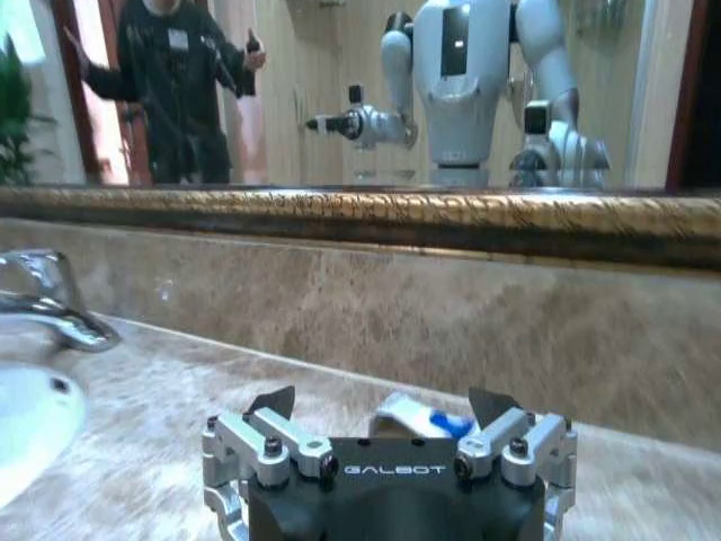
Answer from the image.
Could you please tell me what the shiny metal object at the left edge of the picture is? A chrome faucet
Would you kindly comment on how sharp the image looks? The image is somewhat soft and blurry, especially on the countertop, though the gripper is fairly clear.
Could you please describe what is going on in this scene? A black and silver gripper is held over a marble-patterned bathroom counter, with a white and blue item just behind it and a sink with a chrome faucet to the left. A large framed mirror above the counter reflects a white and grey robot and a person in dark clothing.
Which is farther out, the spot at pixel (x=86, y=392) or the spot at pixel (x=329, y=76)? the spot at pixel (x=329, y=76)
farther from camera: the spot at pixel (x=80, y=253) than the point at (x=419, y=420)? yes
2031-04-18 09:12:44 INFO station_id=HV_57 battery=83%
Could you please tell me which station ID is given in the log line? The station ID in the log line is HV_57.
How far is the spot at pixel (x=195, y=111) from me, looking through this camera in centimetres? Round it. 149 cm
